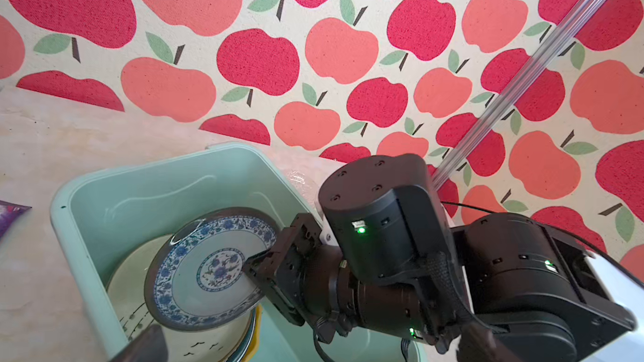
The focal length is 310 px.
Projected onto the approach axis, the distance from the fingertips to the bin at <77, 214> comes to 190 millimeters.
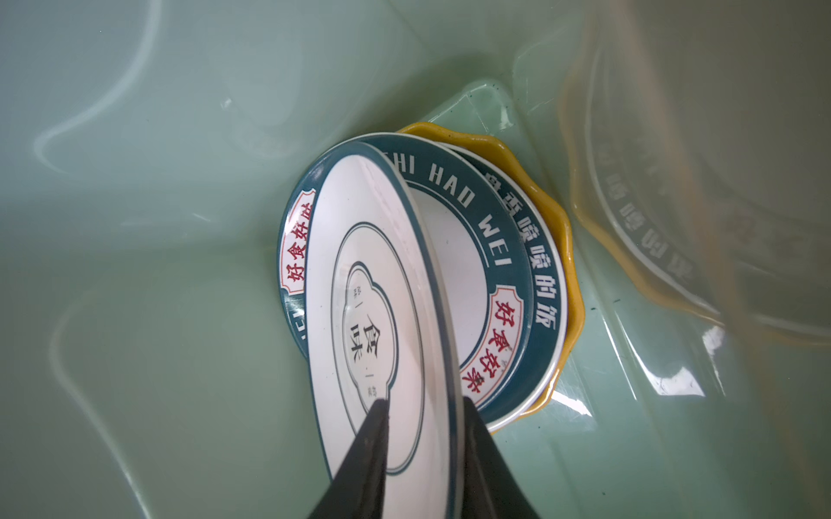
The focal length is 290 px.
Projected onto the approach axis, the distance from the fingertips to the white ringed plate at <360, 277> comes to 62 millimeters.
